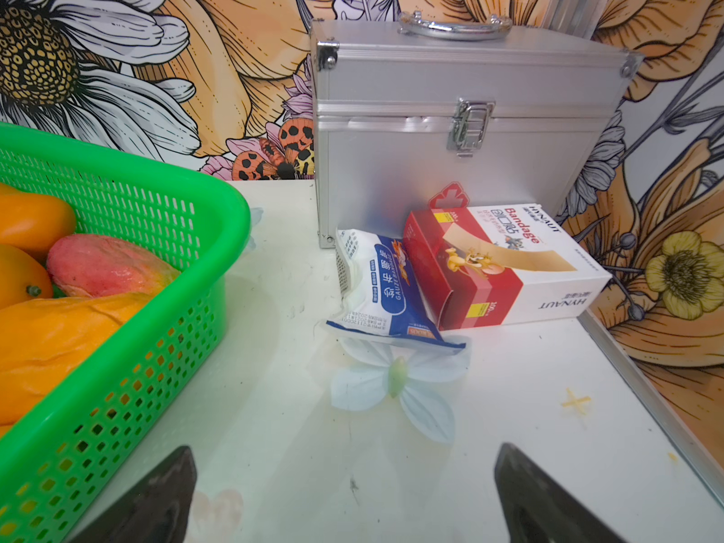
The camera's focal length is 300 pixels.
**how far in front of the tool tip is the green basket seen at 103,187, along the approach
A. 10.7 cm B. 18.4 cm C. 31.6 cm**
B. 18.4 cm

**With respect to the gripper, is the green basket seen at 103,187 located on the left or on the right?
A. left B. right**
A. left

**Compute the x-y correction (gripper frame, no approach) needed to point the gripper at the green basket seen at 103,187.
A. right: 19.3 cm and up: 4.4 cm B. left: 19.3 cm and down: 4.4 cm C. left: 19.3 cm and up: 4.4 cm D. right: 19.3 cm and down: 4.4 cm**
C. left: 19.3 cm and up: 4.4 cm

